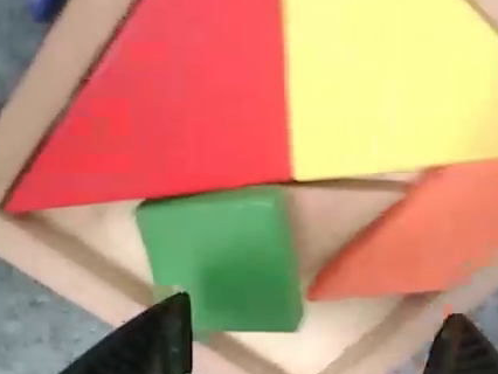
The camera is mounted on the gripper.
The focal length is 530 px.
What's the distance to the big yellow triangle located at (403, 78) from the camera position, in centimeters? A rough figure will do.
12 cm
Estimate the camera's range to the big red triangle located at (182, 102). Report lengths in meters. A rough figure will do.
0.12 m
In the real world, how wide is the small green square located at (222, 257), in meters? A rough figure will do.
0.04 m
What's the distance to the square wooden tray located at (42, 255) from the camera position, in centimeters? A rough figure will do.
14 cm
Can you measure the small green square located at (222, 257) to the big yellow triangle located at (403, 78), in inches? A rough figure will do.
2 in
